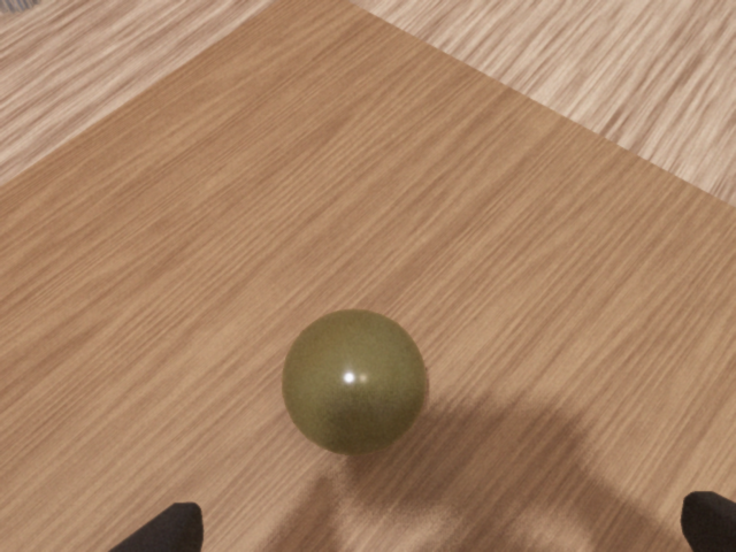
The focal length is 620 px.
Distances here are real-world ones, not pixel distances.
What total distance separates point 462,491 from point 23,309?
0.177m

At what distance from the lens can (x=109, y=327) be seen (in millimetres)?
234

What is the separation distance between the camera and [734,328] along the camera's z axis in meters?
0.221

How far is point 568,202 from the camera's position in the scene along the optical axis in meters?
0.253

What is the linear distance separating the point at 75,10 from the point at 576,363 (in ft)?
1.046

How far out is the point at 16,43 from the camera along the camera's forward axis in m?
0.331

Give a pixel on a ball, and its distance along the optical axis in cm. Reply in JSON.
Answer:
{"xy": [353, 382], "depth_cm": 17.1}

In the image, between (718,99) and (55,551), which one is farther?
(718,99)

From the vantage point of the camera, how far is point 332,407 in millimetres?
172

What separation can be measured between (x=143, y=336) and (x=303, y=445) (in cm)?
7.5

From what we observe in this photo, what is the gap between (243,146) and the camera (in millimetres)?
280

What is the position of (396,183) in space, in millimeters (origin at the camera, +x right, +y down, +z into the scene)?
(12, -39, 264)

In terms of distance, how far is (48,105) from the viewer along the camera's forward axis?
30.4cm

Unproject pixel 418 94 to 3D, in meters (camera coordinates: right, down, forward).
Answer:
(0.023, -0.085, 0.291)

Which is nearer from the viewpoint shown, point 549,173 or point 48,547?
point 48,547

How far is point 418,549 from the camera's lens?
18.8 centimetres

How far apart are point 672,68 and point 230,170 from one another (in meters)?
0.211

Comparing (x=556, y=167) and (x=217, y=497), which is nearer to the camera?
(x=217, y=497)
